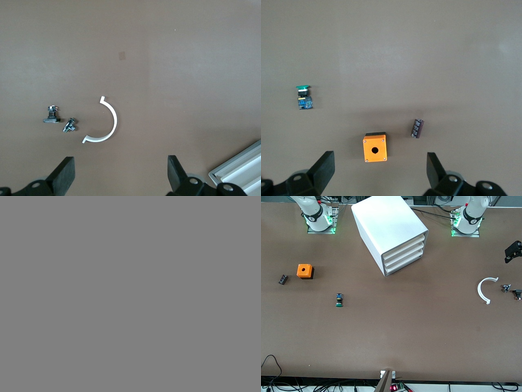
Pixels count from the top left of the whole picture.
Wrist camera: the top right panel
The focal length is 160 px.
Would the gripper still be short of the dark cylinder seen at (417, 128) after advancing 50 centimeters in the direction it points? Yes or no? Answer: No.
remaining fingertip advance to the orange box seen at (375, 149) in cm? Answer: 34.2 centimeters.
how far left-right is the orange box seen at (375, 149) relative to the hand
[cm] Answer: Left by 4.3 centimeters.
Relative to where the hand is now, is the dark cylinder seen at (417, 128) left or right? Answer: Right.
